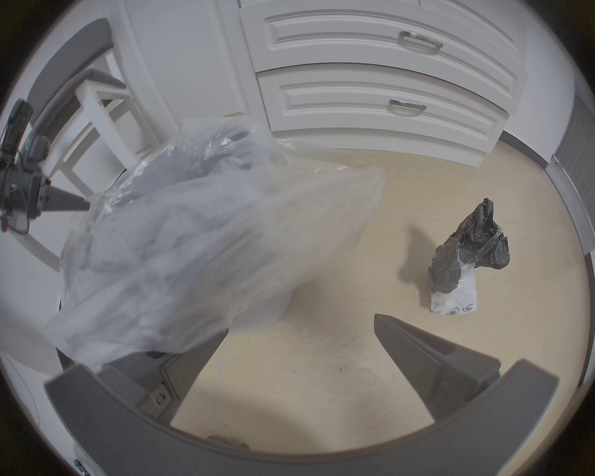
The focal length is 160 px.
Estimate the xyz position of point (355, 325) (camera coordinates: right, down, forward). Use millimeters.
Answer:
(99, 147, 243)

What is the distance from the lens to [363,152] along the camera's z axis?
46.3 cm

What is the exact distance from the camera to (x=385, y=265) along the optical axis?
285 mm

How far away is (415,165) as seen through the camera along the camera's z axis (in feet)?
1.35

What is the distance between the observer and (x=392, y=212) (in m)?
0.34

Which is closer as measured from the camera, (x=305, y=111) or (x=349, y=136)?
(x=305, y=111)

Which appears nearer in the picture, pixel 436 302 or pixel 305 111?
pixel 436 302

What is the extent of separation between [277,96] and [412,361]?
54.0cm

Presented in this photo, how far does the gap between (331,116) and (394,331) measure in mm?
504

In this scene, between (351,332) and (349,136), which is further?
(349,136)

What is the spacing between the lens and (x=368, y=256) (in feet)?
0.98

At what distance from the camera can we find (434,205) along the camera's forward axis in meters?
0.33

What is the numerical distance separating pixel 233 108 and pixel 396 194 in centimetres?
52.5

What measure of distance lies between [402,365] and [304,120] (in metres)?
0.53

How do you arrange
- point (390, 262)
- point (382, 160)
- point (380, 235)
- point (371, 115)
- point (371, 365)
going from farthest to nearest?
point (382, 160)
point (371, 115)
point (380, 235)
point (390, 262)
point (371, 365)

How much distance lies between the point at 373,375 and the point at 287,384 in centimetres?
14.2

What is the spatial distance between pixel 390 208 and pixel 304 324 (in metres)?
0.31

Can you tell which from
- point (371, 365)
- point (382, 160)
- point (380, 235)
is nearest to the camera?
point (371, 365)

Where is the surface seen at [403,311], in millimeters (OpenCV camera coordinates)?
(187, 129, 238)

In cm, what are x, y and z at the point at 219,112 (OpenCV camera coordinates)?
(-24.3, -39.2, 38.9)

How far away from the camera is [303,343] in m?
0.24

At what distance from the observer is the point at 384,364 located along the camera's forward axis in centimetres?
20.1

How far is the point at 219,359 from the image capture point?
235mm
